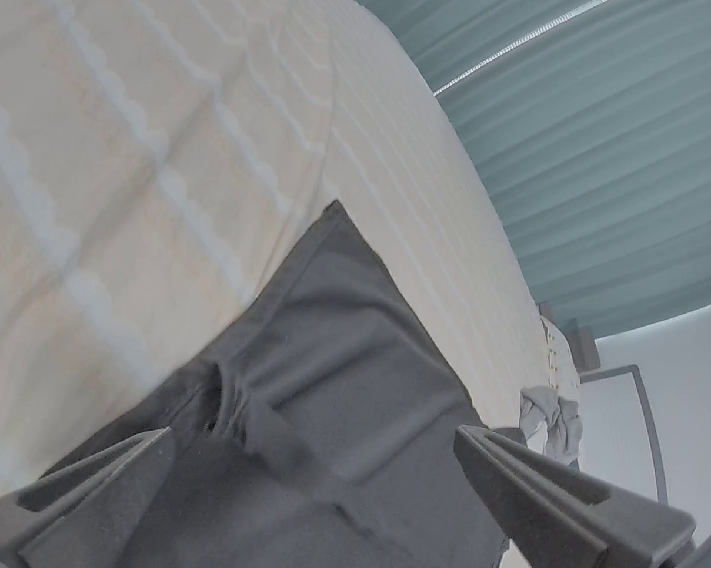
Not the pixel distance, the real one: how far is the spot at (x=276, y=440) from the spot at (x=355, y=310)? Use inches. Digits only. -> 4.7
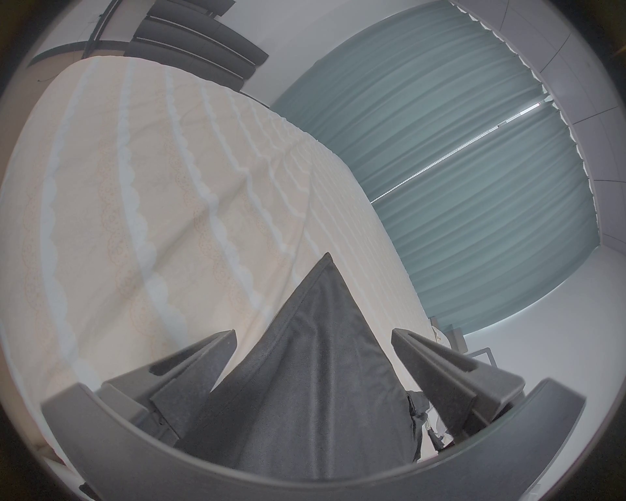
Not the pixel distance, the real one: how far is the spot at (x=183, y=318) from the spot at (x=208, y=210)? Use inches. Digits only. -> 4.1
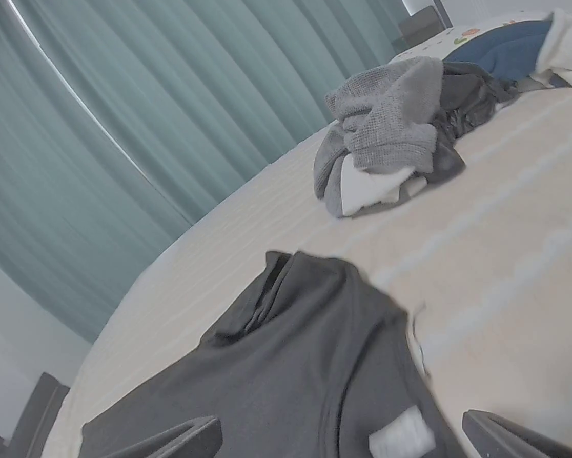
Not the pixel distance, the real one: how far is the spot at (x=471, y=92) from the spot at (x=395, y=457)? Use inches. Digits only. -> 16.6
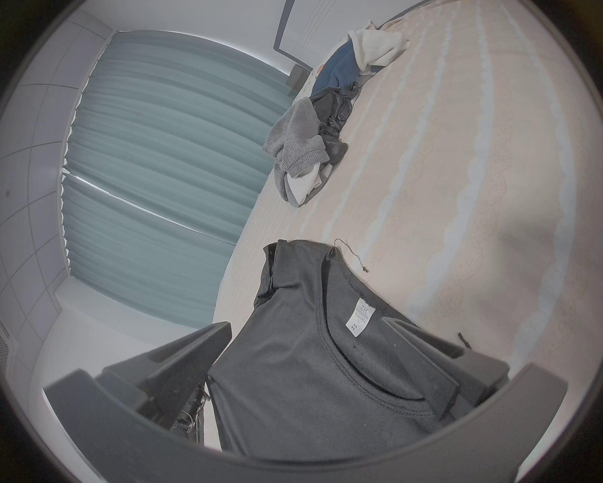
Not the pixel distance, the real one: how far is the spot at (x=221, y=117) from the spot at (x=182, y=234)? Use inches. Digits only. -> 47.5
